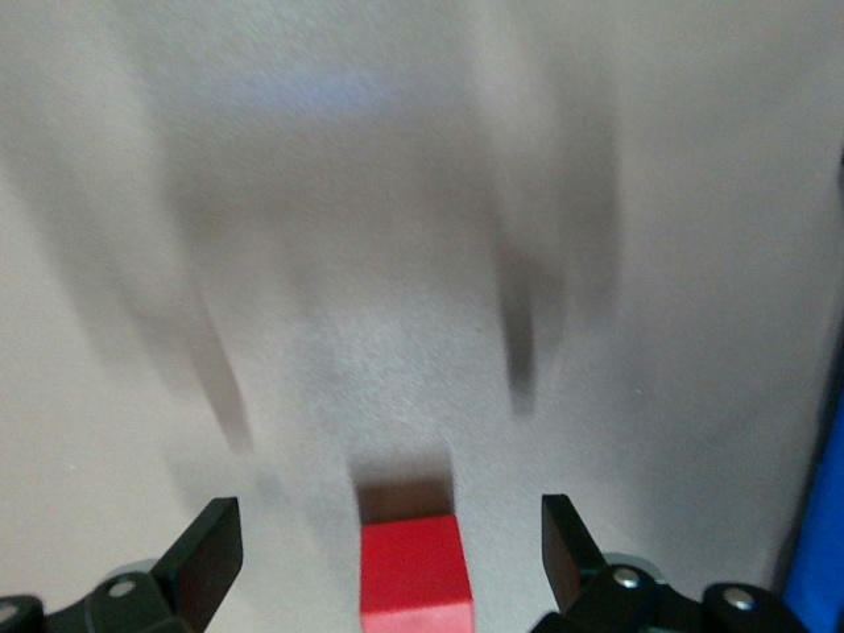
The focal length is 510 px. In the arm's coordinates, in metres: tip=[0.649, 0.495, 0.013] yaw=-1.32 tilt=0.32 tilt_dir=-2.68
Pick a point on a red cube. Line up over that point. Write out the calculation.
Red cube: pixel (414, 566)
Spot straight below the gripper: (390, 473)
Error right in the image ≈ 0.006 m
Error up in the image ≈ -0.017 m
Image right, in the arm's axes = (cos(yaw), sin(yaw)) = (cos(-1.32), sin(-1.32)) = (0.248, -0.969)
Image up, in the arm's axes = (-sin(yaw), cos(yaw)) = (0.969, 0.248)
Move = error right × image right + error up × image up = 0.006 × (0.248, -0.969) + (-0.017) × (0.969, 0.248) = (-0.015, -0.010) m
New position = tip + move = (0.649, 0.495) + (-0.015, -0.010) = (0.634, 0.485) m
Length of the move = √((-0.015)² + (-0.010)²) = 0.018 m
Already lined up (within 0.02 m)? 0.018 < 0.02, so yes
